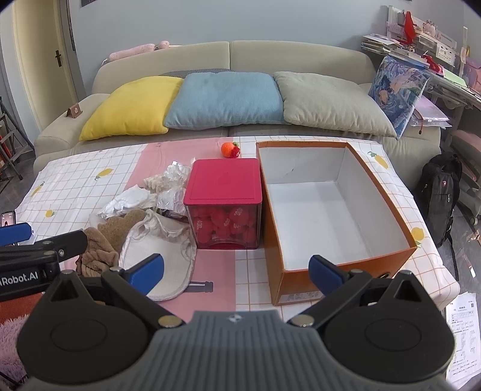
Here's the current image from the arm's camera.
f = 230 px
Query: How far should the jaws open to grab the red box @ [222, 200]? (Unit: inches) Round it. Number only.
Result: 4
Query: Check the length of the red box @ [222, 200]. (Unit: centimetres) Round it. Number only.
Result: 16
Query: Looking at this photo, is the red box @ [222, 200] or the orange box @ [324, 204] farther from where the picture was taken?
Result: orange box
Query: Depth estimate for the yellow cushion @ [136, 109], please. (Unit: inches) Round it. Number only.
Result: 28
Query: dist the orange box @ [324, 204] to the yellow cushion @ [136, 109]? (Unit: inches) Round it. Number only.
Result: 28
